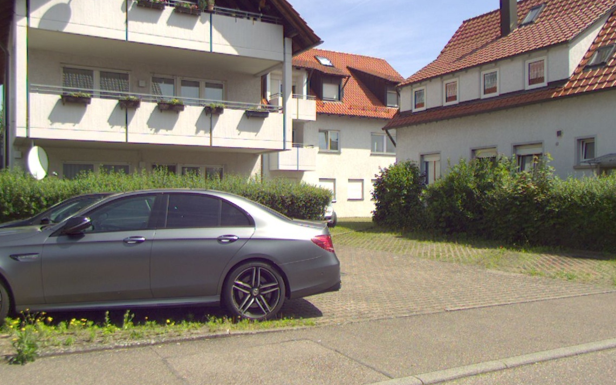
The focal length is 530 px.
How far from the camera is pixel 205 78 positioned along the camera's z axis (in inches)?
710

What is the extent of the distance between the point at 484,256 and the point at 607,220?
3.53 meters

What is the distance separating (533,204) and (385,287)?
8172mm

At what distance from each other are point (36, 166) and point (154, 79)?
216 inches

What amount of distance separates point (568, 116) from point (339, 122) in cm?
1696

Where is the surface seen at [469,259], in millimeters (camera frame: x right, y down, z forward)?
(3458, 1386, 11821)

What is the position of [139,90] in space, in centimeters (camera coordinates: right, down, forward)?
(-472, -273, 1450)

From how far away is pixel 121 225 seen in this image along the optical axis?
223 inches

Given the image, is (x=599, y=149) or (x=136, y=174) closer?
(x=136, y=174)

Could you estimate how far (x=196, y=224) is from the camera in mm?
5839

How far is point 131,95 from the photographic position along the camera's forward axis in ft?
46.5

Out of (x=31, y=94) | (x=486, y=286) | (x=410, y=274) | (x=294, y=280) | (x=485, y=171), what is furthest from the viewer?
(x=485, y=171)

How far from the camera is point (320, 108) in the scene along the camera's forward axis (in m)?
31.2

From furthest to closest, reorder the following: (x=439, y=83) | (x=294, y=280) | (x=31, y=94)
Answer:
1. (x=439, y=83)
2. (x=31, y=94)
3. (x=294, y=280)

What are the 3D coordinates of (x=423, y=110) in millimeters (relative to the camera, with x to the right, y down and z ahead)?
(4610, -3188, 21847)

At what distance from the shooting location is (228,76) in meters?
18.4

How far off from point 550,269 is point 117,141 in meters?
11.9

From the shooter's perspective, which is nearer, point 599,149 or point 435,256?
point 435,256

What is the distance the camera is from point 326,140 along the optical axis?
32210mm

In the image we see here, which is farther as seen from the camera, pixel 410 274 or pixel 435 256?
pixel 435 256

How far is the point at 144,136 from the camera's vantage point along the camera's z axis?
1456 cm

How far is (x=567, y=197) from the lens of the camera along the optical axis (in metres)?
14.0

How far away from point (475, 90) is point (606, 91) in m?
4.73
